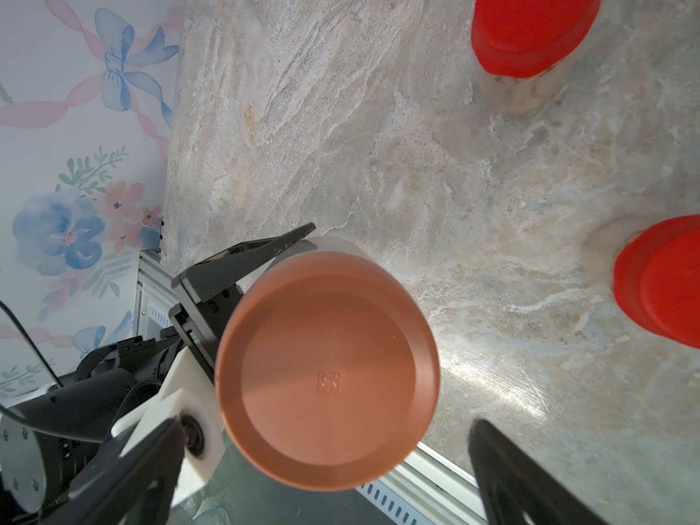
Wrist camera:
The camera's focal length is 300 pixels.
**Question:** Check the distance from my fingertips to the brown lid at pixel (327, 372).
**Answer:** ~1.8 cm

